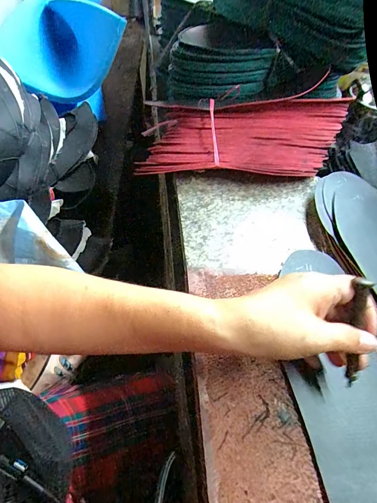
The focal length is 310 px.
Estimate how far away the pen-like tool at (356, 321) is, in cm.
24.4
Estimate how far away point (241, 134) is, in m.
0.409
